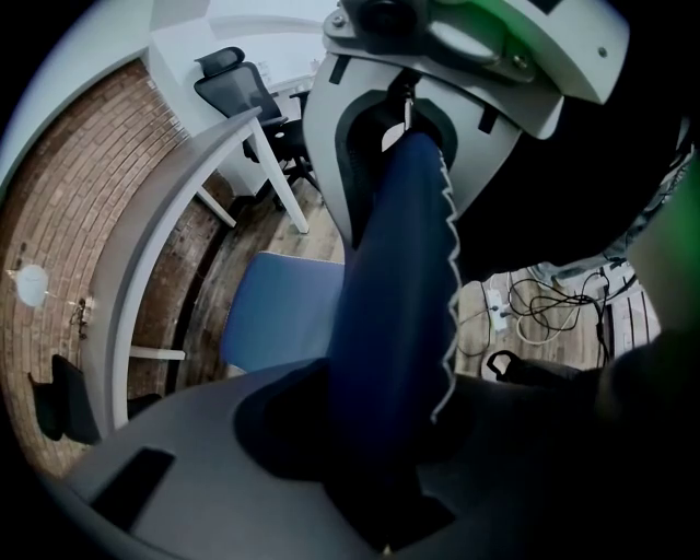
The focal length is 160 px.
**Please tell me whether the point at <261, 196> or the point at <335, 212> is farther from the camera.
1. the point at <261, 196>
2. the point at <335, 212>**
1

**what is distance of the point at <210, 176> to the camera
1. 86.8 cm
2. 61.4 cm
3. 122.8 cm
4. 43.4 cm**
1

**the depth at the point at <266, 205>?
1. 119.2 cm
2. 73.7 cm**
1

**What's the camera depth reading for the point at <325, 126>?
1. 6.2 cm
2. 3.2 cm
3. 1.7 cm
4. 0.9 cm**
1

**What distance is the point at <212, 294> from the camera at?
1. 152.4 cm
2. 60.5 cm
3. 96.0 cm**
3

